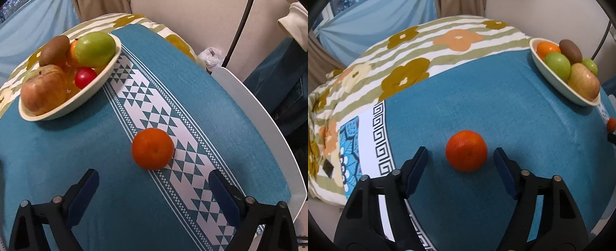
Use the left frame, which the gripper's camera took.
**between the spot at 260,80 and the spot at 82,172 which is further from camera
A) the spot at 260,80 B) the spot at 82,172**
A)

**Please tell me the depth of the fruit bowl located at 69,108 as seen from the camera.
A) 89 millimetres B) 133 millimetres C) 59 millimetres D) 200 millimetres**
B)

**Out of the spot at 205,47 and the spot at 214,200, which is closer in?
A) the spot at 214,200 B) the spot at 205,47**
A)

**Say the depth of the spot at 191,26.
A) 1602 millimetres B) 1002 millimetres C) 627 millimetres**
C)

